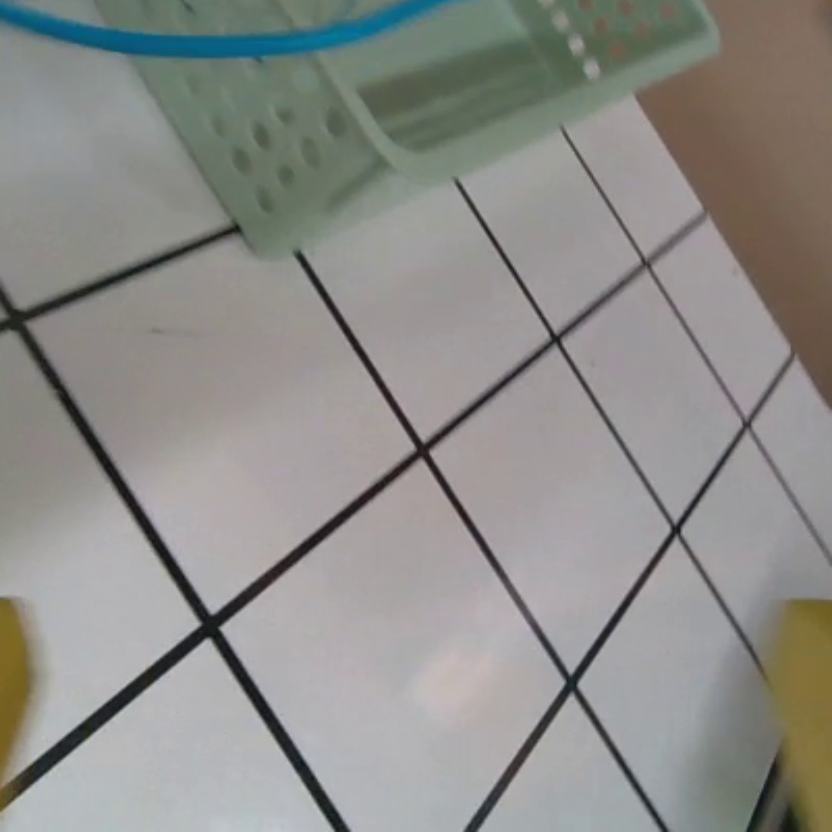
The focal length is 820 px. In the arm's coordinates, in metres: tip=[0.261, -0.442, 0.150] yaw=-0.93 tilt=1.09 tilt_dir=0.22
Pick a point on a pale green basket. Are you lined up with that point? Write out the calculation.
Pale green basket: at (306, 146)
Where the gripper would land if lowered vertically: (28, 705)
Error right in the image ~ 0.032 m
Error up in the image ~ 0.147 m
Image right, in the arm's axes = (cos(yaw), sin(yaw)) = (cos(-0.93), sin(-0.93)) = (0.598, -0.802)
Image up, in the arm's axes = (-sin(yaw), cos(yaw)) = (0.802, 0.598)
Move = error right * image right + error up * image up = 0.032 * (0.598, -0.802) + 0.147 * (0.802, 0.598) = (0.137, 0.062) m
Goal = tip + move = (0.261, -0.442) + (0.137, 0.062) = (0.398, -0.380) m
Length of the move = sqrt(0.137**2 + 0.062**2) = 0.150 m
Lined up (within 0.02 m)? 0.150 >= 0.02, so no
